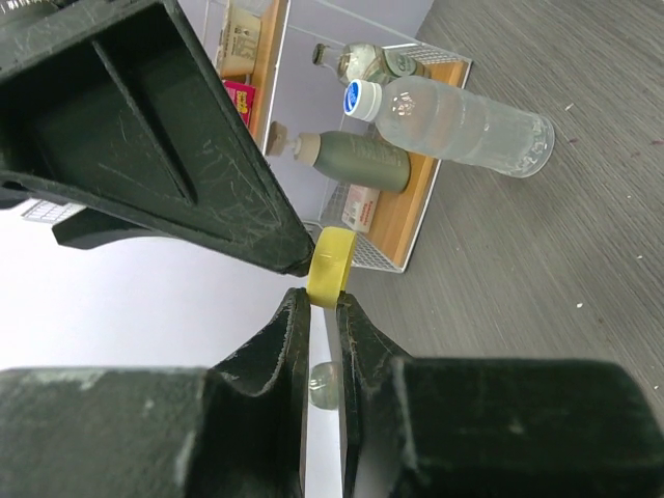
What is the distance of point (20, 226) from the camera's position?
31.36 inches

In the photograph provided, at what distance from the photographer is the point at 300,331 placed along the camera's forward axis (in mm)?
105

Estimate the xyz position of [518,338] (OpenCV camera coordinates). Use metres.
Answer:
(0.184, 0.087, 0.401)

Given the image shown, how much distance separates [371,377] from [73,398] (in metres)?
0.051

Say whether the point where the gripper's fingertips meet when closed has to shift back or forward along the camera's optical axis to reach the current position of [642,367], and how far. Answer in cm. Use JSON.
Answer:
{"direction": "forward", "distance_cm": 14.7}

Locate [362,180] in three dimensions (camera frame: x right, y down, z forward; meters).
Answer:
(0.042, -0.102, 0.584)

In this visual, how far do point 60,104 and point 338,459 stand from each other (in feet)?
2.475

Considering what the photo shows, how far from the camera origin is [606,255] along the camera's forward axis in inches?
13.01

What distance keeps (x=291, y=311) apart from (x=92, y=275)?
811 mm

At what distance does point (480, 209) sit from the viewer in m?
0.474

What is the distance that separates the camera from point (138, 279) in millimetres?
818

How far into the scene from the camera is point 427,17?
0.634 metres

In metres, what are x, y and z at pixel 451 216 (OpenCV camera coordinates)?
(0.153, -0.045, 0.522)

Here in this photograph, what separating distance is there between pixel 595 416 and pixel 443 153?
0.359 m

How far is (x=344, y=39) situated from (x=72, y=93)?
663 mm

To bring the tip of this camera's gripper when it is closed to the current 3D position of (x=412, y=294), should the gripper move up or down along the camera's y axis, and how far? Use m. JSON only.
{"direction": "down", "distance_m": 0.043}

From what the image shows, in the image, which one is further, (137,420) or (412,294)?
(412,294)

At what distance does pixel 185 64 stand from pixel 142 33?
13 mm

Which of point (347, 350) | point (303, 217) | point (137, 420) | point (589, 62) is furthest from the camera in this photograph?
point (303, 217)

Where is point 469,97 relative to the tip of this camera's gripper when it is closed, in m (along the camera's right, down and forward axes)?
(0.121, -0.152, 0.201)

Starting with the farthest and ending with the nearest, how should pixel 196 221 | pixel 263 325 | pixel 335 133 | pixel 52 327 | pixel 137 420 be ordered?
1. pixel 263 325
2. pixel 52 327
3. pixel 335 133
4. pixel 196 221
5. pixel 137 420

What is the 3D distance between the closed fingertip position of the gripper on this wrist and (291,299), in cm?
1.9

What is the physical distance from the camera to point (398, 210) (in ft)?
2.034

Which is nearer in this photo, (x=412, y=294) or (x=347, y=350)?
(x=347, y=350)

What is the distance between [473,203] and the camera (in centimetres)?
48.6

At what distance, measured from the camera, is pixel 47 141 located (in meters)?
0.118

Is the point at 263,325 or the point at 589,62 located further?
the point at 263,325
